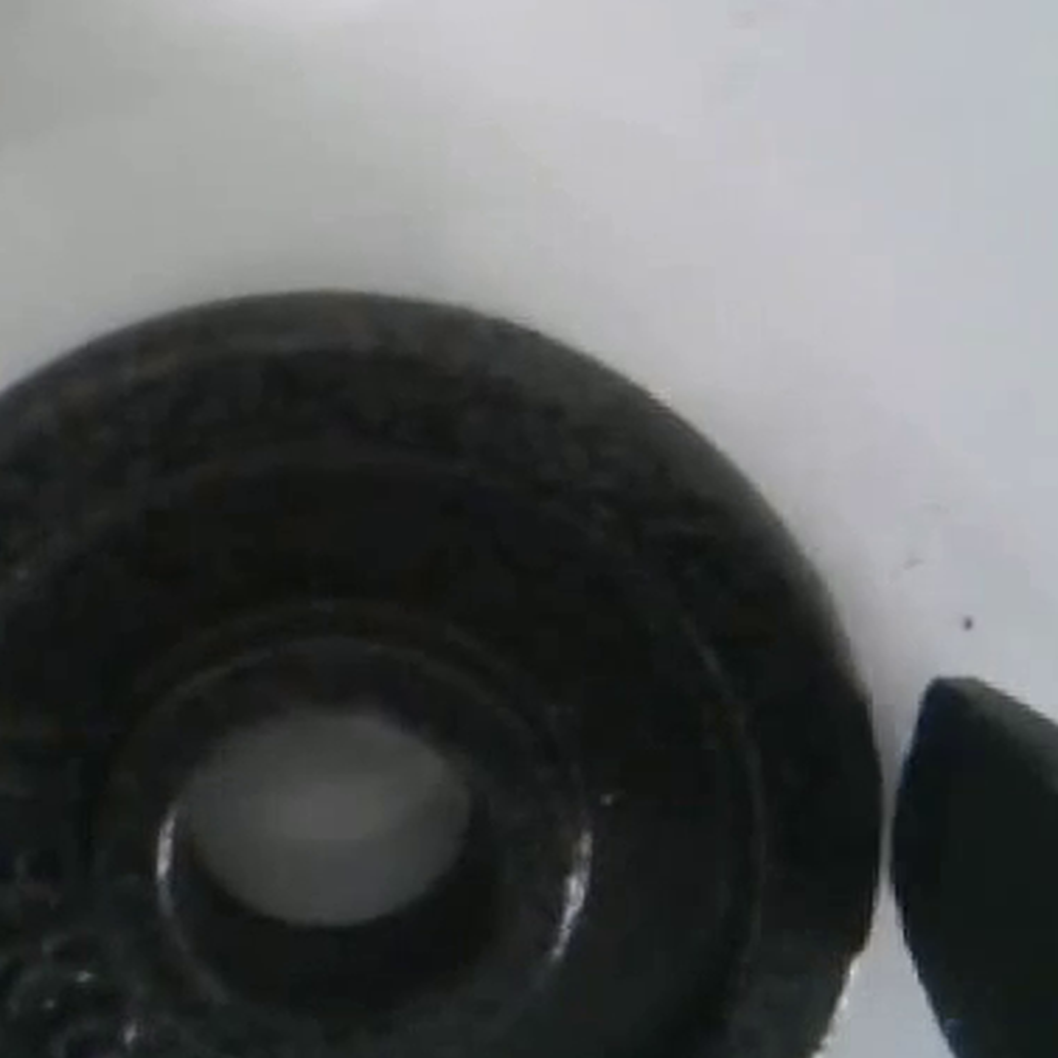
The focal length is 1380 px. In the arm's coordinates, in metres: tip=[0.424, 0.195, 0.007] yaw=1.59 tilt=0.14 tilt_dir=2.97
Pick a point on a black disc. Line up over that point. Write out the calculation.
Black disc: at (248, 514)
Going straight down, the gripper lands at: (345, 789)
Error right in the image ≈ -0.008 m
Error up in the image ≈ 0.028 m
Image right, in the arm's axes = (cos(yaw), sin(yaw)) = (cos(1.59), sin(1.59)) = (-0.019, 1.000)
Image up, in the arm's axes = (-sin(yaw), cos(yaw)) = (-1.000, -0.019)
Move = error right × image right + error up × image up = -0.008 × (-0.019, 1.000) + 0.028 × (-1.000, -0.019) = (-0.028, -0.009) m
Target = tip + move = (0.424, 0.195) + (-0.028, -0.009) = (0.396, 0.186) m
Length of the move = √((-0.028)² + (-0.009)²) = 0.029 m
Already lined up (within 0.02 m)? 0.029 ≥ 0.02, so no
